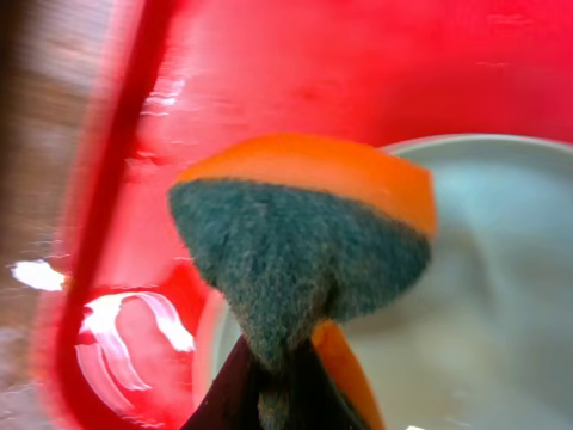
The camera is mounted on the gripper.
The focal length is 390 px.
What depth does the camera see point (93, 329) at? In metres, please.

about 0.174 metres

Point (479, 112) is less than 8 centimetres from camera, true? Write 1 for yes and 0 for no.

0

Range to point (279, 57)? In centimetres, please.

about 14.8 centimetres

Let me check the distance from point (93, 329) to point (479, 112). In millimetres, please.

about 185 millimetres

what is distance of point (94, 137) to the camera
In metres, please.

about 0.161 metres

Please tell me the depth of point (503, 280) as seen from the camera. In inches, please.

about 5.8 inches

